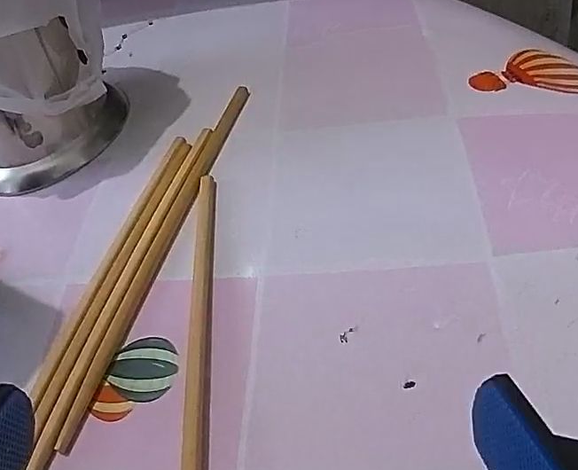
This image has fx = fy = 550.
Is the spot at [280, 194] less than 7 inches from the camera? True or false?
false

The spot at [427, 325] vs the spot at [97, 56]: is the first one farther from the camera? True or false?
false

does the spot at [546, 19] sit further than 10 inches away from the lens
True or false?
true

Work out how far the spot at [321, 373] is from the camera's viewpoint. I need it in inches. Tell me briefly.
The spot at [321, 373] sits about 8.0 inches away.

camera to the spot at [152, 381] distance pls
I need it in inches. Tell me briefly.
That's 8.3 inches.

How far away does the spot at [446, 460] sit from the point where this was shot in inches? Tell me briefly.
6.7 inches.

